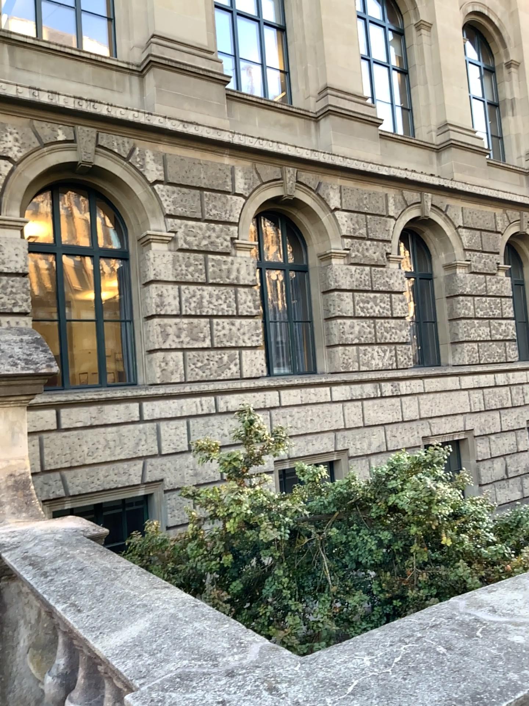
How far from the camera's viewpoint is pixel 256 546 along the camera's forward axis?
2982 mm

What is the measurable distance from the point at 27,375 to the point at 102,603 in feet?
6.67

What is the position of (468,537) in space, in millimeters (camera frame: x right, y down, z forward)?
(1003, 940, 2873)

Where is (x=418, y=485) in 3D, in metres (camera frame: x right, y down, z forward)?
(0.73, 0.65, 2.74)

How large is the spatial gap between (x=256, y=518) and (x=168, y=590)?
1.06 m

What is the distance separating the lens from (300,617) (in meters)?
2.69

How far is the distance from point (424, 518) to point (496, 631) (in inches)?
53.0

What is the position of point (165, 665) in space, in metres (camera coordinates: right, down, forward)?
(-0.22, 0.73, 1.34)

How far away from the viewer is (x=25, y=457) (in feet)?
11.3

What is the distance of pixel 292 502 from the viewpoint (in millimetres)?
2949

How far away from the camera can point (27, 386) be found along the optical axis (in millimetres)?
3445

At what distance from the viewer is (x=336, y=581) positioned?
2945 mm

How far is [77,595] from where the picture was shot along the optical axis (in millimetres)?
1823

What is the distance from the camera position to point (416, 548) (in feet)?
9.20

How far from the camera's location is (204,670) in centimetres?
129
